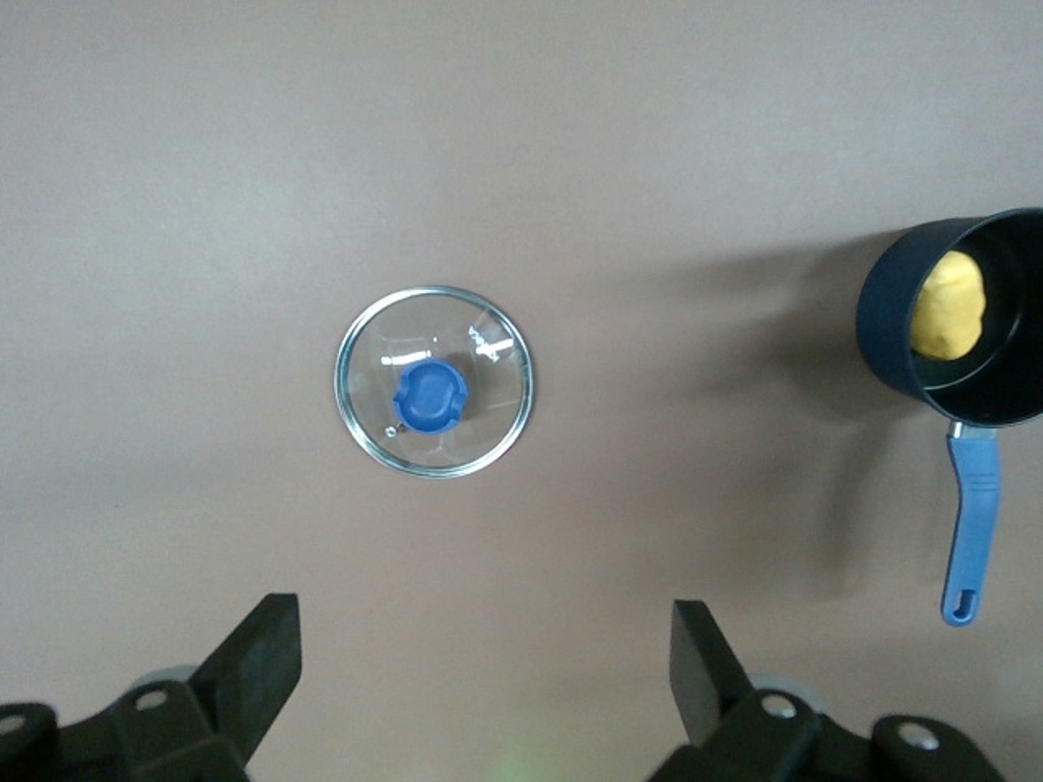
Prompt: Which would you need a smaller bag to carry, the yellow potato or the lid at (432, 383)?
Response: the yellow potato

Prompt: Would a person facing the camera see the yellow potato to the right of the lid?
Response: no

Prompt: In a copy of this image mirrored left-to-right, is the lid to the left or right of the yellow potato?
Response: right

